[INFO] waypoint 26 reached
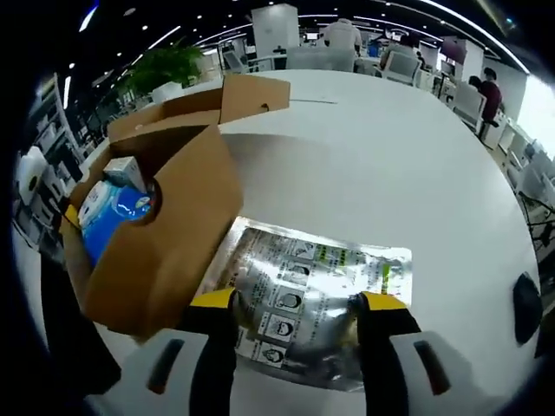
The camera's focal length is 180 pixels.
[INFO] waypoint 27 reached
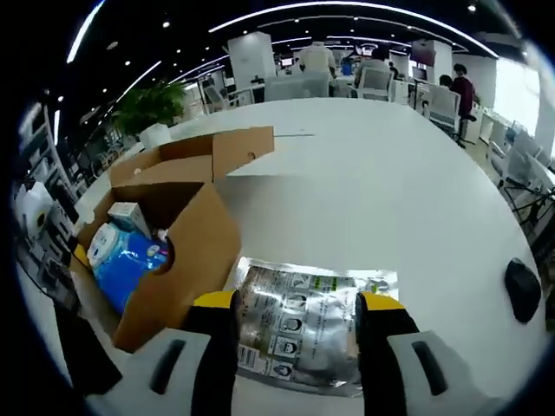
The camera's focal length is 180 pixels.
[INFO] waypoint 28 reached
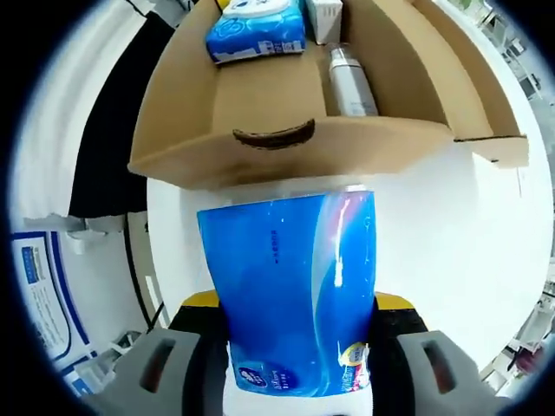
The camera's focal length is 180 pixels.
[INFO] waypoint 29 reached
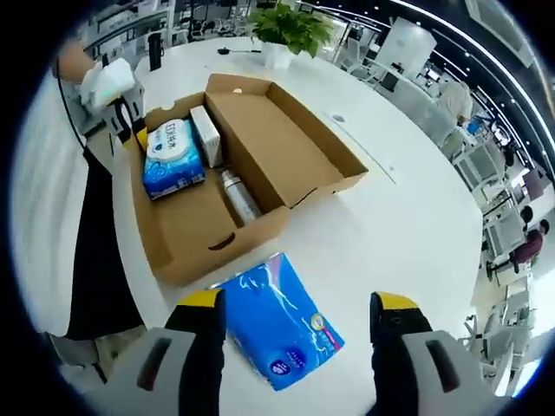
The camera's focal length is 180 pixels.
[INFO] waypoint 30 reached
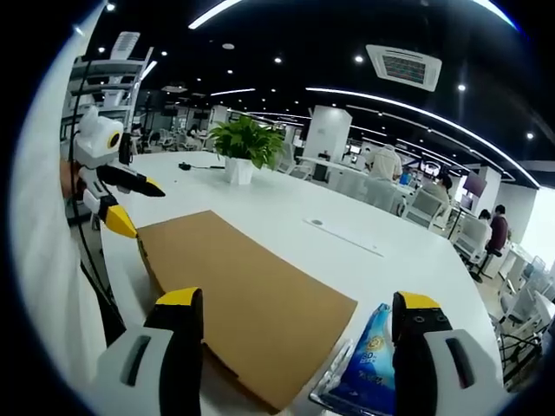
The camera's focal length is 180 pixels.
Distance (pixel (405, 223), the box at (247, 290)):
39 in
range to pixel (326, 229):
23 in
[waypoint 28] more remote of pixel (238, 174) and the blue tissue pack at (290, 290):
pixel (238, 174)
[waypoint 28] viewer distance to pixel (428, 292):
5 in
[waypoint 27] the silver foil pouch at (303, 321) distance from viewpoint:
5 in
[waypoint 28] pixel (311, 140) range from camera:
3 in
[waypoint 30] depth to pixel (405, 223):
35 in
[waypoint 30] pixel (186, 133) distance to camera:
188 in
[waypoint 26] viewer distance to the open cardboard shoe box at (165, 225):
4 in
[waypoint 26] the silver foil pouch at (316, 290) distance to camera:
5 in
